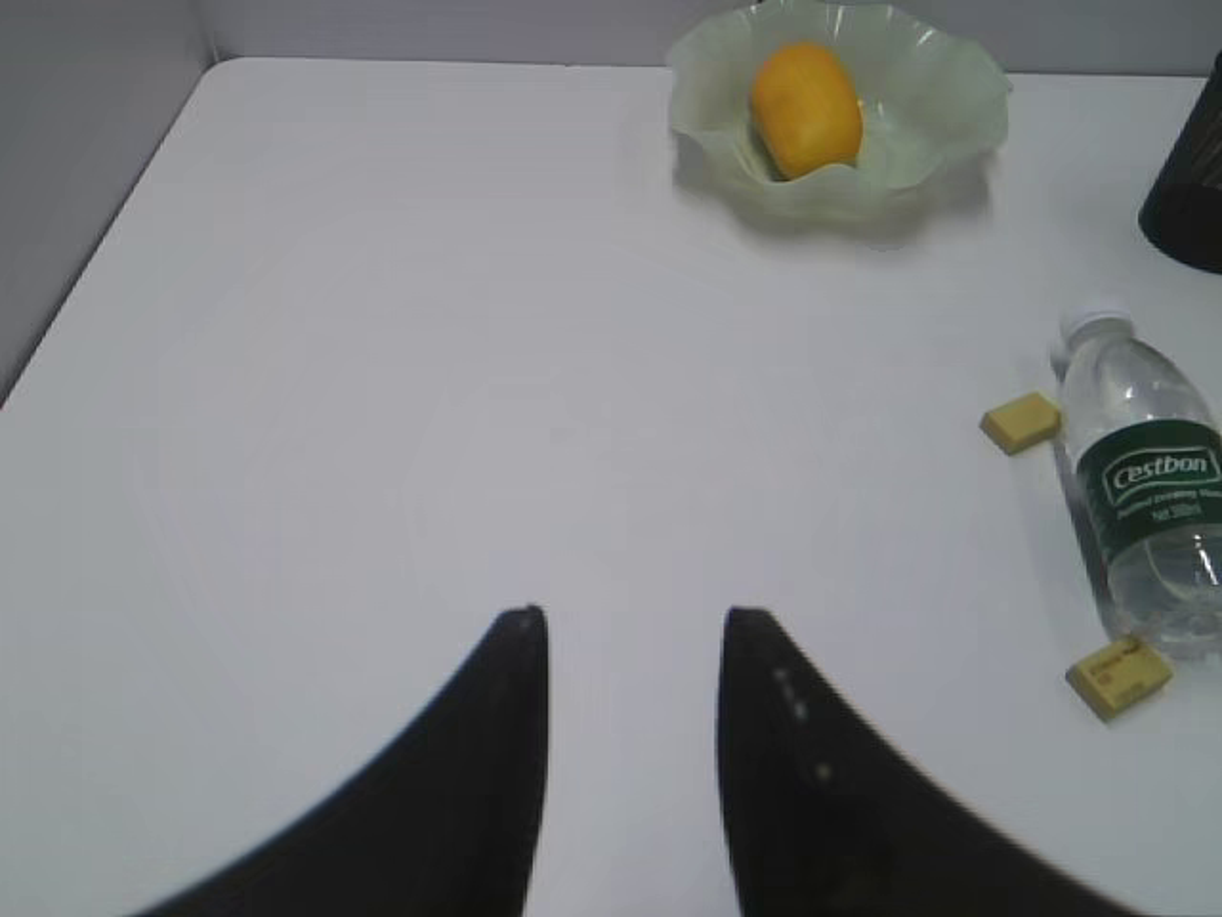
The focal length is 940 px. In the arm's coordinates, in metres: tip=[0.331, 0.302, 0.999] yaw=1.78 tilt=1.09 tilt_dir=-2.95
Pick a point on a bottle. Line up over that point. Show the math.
Bottle: at (1142, 444)
Where the gripper would land: below the image
Gap right in the image: about 0.221 m
Gap up in the image: about 0.195 m
Image right, in the arm's axes = (cos(yaw), sin(yaw)) = (cos(1.78), sin(1.78)) = (-0.208, 0.978)
Image up, in the arm's axes = (-sin(yaw), cos(yaw)) = (-0.978, -0.208)
Move = gap right * image right + gap up * image up = 0.221 * (-0.208, 0.978) + 0.195 * (-0.978, -0.208) = (-0.237, 0.176) m
Target = tip + move = (0.331, 0.302) + (-0.237, 0.176) = (0.094, 0.478) m
Length of the move = sqrt((-0.237)^2 + 0.176^2) = 0.295 m
Lined up before the move (within 0.02 m)? 0.295 >= 0.02, so no
